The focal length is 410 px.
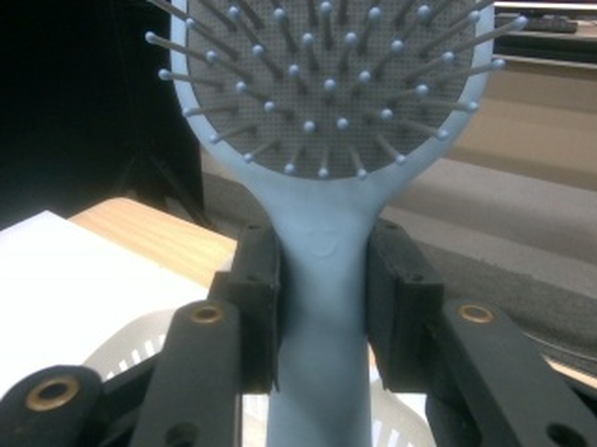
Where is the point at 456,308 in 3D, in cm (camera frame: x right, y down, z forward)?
(2.8, 1.5, 7.4)

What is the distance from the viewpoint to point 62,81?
39.94 inches

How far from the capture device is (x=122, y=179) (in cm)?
134.6

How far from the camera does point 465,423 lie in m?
0.067

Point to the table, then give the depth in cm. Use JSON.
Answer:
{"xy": [8, 280], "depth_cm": 37.6}

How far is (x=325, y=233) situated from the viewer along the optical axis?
0.295ft

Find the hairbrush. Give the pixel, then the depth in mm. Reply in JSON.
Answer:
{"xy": [327, 243], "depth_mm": 90}

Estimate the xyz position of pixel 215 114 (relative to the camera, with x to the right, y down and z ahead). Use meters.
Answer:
(-0.018, -0.024, 0.087)

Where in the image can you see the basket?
(140, 351)

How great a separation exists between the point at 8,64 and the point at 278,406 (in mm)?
1094

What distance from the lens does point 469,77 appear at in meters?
0.083

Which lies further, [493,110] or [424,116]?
[493,110]

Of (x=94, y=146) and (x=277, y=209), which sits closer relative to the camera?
(x=277, y=209)

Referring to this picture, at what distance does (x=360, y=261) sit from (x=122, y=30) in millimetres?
1318

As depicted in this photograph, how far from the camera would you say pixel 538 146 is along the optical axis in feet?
4.579

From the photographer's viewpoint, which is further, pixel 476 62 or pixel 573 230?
pixel 573 230

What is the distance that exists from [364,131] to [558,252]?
186.1 centimetres

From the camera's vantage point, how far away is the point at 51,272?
387 millimetres

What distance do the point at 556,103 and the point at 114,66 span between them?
136.5 centimetres

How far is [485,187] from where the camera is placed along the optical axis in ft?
6.914
